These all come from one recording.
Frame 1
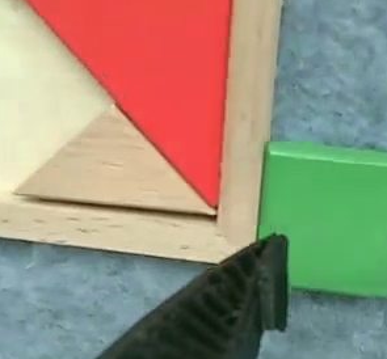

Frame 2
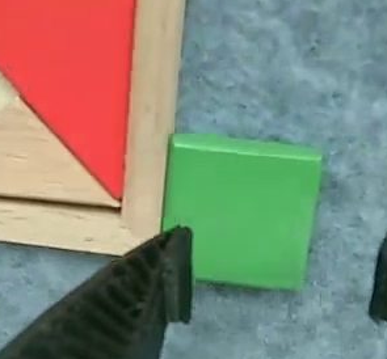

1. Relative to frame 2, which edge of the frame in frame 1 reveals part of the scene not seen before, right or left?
left
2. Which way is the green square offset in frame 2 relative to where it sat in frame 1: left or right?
left
